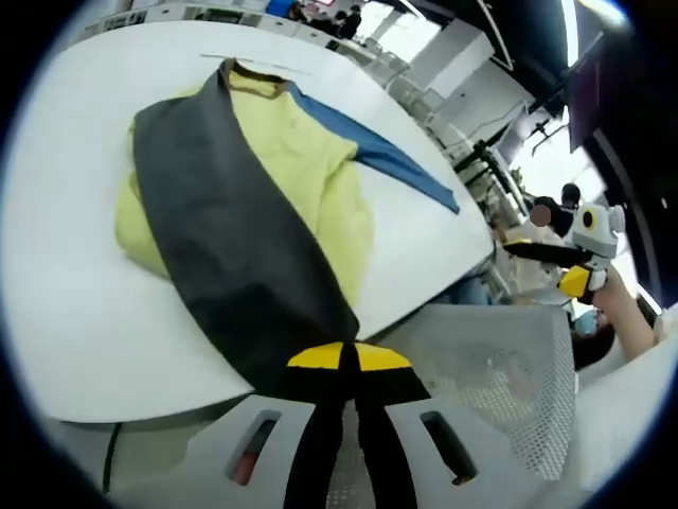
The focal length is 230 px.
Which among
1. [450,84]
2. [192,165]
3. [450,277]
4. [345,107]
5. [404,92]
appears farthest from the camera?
[450,84]

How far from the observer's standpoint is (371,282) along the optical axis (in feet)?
0.721

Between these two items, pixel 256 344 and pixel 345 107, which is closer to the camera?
pixel 256 344

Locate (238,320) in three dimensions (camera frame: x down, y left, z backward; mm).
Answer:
(43, 65, -118)

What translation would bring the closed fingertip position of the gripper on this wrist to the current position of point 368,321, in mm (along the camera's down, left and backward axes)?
(15, -21, -71)

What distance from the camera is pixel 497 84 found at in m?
2.842

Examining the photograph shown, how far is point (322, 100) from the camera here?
0.384 meters

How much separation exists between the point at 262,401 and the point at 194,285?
0.291ft

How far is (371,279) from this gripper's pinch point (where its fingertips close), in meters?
0.103

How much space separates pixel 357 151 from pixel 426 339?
26.7 centimetres

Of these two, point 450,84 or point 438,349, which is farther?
point 450,84

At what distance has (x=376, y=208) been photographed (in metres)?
0.288

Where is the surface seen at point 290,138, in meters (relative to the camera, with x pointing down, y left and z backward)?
(-0.138, 0.071, -0.251)

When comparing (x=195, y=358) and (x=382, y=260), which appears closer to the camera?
(x=195, y=358)

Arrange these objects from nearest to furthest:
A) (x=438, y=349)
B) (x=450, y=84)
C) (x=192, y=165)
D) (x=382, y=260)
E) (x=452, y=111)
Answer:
(x=192, y=165), (x=438, y=349), (x=382, y=260), (x=450, y=84), (x=452, y=111)

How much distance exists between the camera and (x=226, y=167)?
16.1 centimetres

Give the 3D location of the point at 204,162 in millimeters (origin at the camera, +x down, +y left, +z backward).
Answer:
(-69, 115, -145)

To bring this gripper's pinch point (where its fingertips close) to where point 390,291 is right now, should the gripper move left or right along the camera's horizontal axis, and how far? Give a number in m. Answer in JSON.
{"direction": "right", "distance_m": 0.047}

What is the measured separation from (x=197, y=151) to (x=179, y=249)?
0.089 metres

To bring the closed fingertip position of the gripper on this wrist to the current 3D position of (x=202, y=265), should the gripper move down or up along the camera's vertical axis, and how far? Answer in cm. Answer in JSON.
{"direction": "up", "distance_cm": 4.1}

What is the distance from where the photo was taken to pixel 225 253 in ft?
0.411

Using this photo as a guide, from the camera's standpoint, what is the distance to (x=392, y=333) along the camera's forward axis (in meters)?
0.242

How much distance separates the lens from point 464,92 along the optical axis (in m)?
3.409

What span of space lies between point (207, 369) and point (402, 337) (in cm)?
19.6

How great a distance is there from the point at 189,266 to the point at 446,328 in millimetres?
243

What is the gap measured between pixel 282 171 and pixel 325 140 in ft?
0.332

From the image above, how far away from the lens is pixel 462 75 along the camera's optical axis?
2.871 m
